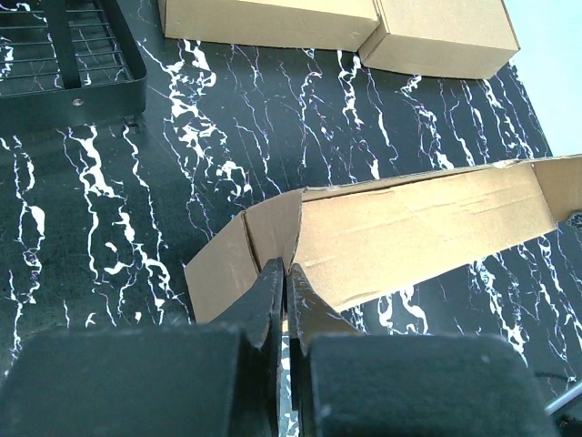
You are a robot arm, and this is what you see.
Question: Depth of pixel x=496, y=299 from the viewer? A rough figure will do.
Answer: approx. 483 mm

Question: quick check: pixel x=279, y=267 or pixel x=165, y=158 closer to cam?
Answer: pixel x=279, y=267

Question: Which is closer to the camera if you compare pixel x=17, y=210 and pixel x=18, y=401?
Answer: pixel x=18, y=401

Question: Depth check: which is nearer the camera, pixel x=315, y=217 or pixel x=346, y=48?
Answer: pixel x=315, y=217

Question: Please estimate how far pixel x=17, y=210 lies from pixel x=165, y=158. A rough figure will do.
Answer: approx. 135 mm

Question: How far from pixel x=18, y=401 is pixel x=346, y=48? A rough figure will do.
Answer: approx. 535 mm

